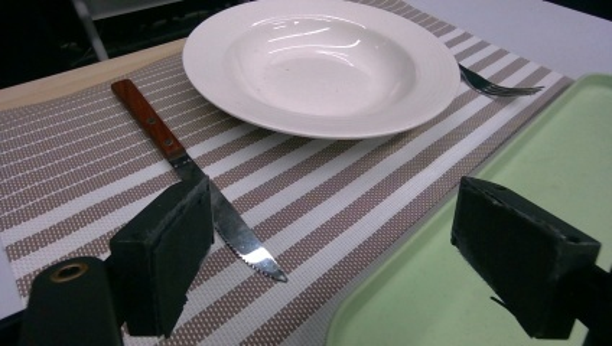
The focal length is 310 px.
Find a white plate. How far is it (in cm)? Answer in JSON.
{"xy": [319, 68], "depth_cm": 27.4}
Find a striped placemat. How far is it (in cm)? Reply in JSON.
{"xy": [329, 198], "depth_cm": 19.1}
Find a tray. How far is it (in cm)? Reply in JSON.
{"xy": [422, 304], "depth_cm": 14.9}
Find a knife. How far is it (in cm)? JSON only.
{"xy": [234, 231], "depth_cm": 17.1}
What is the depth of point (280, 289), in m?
0.153
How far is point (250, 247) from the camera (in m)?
0.165
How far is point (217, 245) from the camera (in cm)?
16.6
